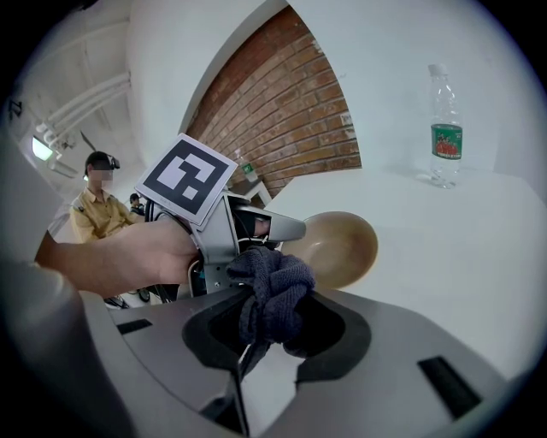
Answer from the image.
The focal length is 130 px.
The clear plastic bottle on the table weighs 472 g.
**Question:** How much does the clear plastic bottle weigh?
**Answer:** 472 g

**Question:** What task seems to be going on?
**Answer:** Someone seems to be handling the bowl and a dark cloth with grippers, perhaps to wipe the bowl.

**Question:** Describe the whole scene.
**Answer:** A gripper holds a dark blue cloth near a white table, and a hand wearing a second device with a black and white square marker reaches in from the left. A tan bowl and a clear plastic bottle with a green and red label are on the table. Behind them are white walls, a brick section and a person in a yellow shirt and dark cap.

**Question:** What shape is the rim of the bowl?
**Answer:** The rim of the bowl is round.

**Question:** Pixel (310, 132) vs the dark cloth at (272, 291), which is nearer the lens?
**Answer:** The dark cloth at (272, 291)

